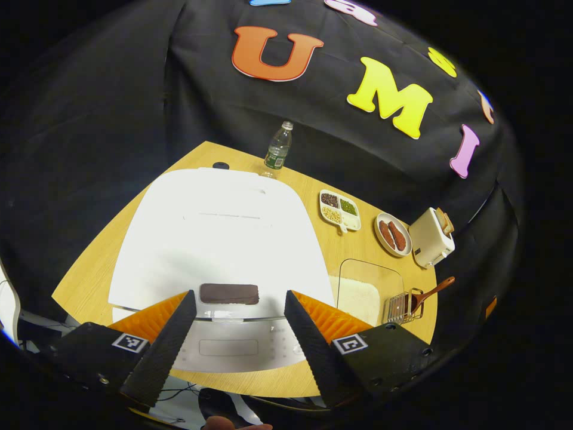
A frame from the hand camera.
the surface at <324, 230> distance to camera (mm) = 493
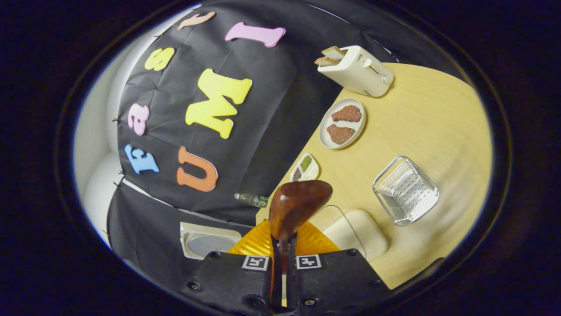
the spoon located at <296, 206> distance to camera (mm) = 72
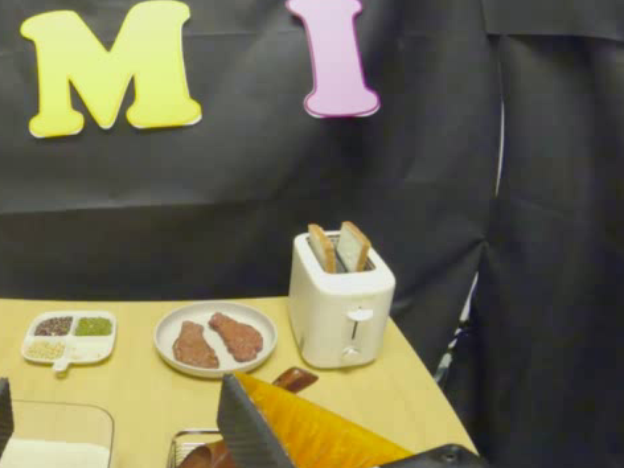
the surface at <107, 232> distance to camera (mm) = 818
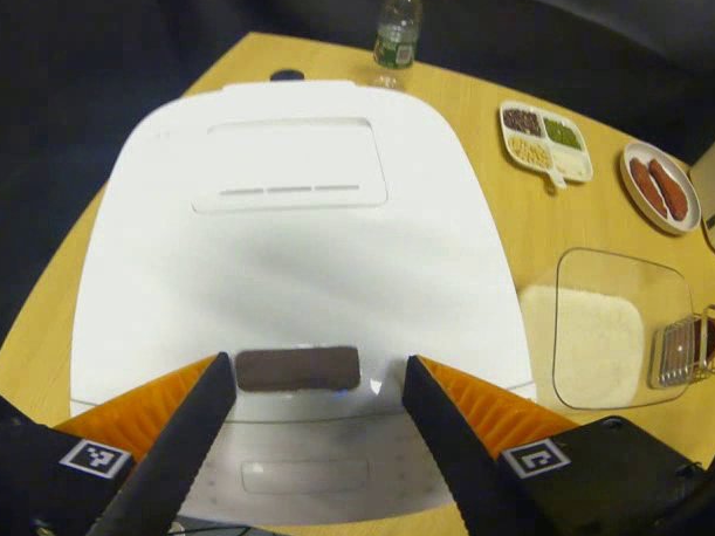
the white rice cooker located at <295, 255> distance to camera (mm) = 162
